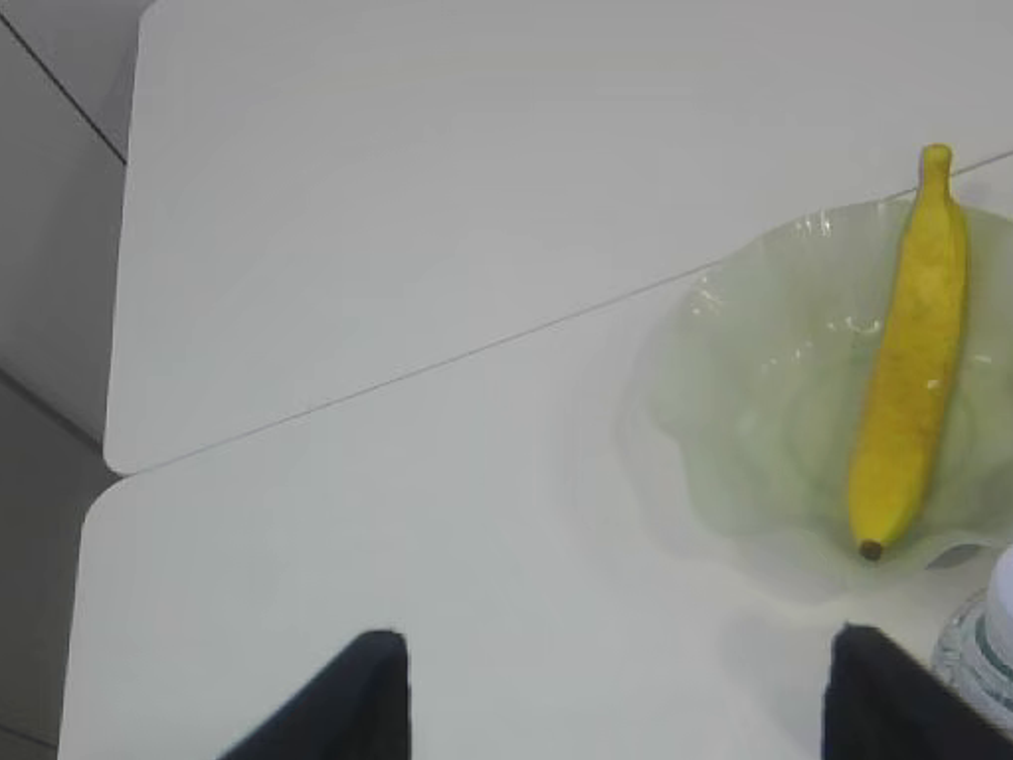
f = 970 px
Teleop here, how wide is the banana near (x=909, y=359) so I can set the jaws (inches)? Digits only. 1.5
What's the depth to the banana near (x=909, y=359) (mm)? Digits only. 479
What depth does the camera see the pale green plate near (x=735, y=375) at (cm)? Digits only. 51.8
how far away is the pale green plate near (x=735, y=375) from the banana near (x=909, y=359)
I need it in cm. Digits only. 8.9
